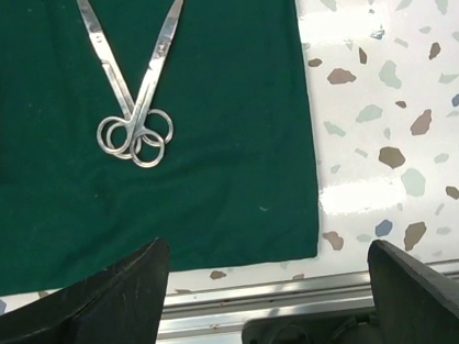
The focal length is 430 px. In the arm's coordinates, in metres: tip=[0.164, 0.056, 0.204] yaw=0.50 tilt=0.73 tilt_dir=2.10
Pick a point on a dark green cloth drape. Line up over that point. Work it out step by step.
Dark green cloth drape: pixel (231, 195)
Going straight down, the gripper lands at: (277, 186)
Gap right in the image ≈ -0.037 m
Gap up in the image ≈ -0.007 m
Image right, in the arm's axes = (cos(yaw), sin(yaw)) = (cos(0.50), sin(0.50)) = (0.878, 0.479)
Image up, in the arm's axes = (-sin(yaw), cos(yaw)) = (-0.479, 0.878)
Move = gap right × image right + gap up × image up = -0.037 × (0.878, 0.479) + (-0.007) × (-0.479, 0.878) = (-0.029, -0.024) m
New position = tip + move = (0.164, 0.056) + (-0.029, -0.024) = (0.135, 0.032) m
Distance to move = √((-0.029)² + (-0.024)²) = 0.038 m
Lined up before moving (within 0.02 m)? 0.038 ≥ 0.02, so no
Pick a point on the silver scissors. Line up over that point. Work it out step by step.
Silver scissors: pixel (135, 110)
Going straight down, the gripper lands at: (277, 186)
Gap right in the image ≈ -0.108 m
Gap up in the image ≈ 0.058 m
Image right, in the arm's axes = (cos(yaw), sin(yaw)) = (cos(0.50), sin(0.50)) = (0.878, 0.479)
Image up, in the arm's axes = (-sin(yaw), cos(yaw)) = (-0.479, 0.878)
Move = gap right × image right + gap up × image up = -0.108 × (0.878, 0.479) + 0.058 × (-0.479, 0.878) = (-0.123, -0.001) m
New position = tip + move = (0.164, 0.056) + (-0.123, -0.001) = (0.041, 0.055) m
Distance to move = √((-0.123)² + (-0.001)²) = 0.123 m
Lined up before moving (within 0.02 m)? 0.123 ≥ 0.02, so no
